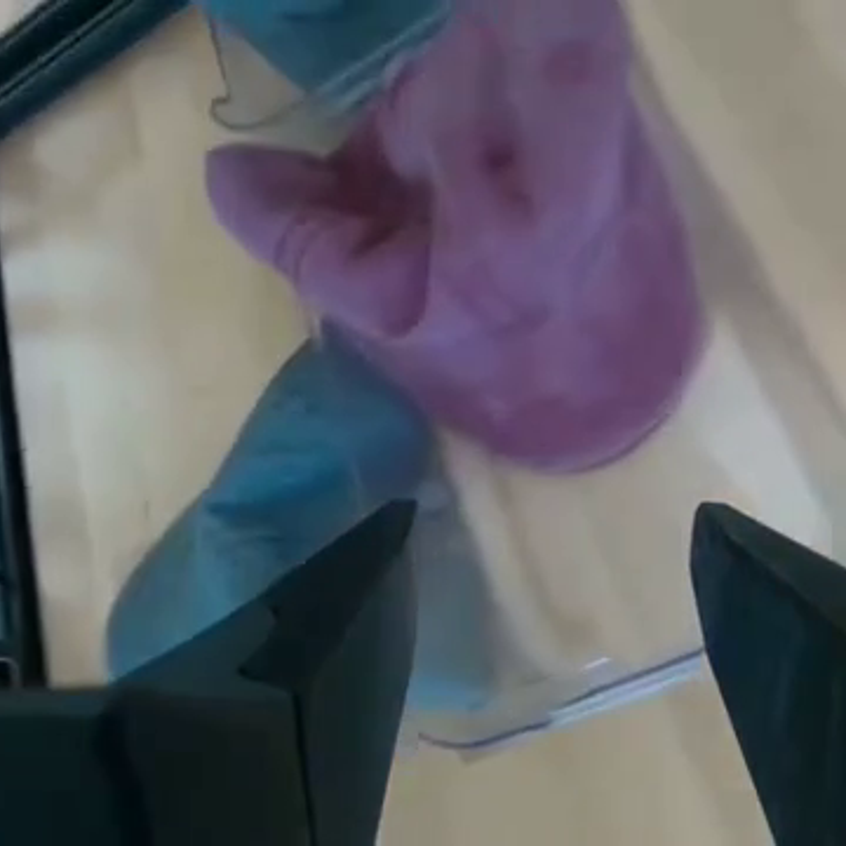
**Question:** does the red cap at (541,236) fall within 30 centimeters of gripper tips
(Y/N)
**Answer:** Y

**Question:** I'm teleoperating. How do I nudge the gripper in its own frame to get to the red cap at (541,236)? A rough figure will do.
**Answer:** 0.01 meters right, 0.02 meters up and 0.17 meters forward

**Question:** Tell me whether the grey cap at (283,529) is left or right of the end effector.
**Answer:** left

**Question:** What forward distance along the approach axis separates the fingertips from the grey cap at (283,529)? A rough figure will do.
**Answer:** 0.21 meters

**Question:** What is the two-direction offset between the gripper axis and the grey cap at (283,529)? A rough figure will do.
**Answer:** 0.10 meters left and 0.11 meters down

